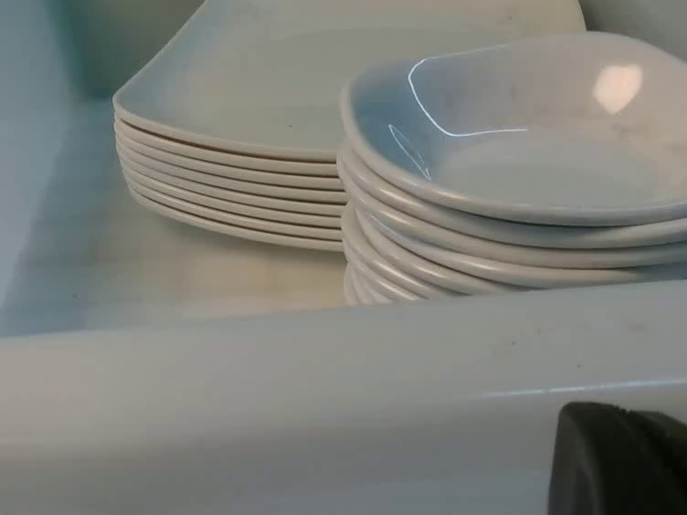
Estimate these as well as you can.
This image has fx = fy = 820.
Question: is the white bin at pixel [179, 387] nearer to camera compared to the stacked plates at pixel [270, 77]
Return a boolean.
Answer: true

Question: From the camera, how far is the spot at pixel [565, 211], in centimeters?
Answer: I'd say 20.5 cm.

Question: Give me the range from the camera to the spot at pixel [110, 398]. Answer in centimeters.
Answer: 13.4 cm.

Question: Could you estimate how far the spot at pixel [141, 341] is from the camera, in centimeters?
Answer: Approximately 14.4 cm.

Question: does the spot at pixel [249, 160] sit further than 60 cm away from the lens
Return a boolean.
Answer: false

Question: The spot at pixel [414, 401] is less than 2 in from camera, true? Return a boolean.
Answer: false

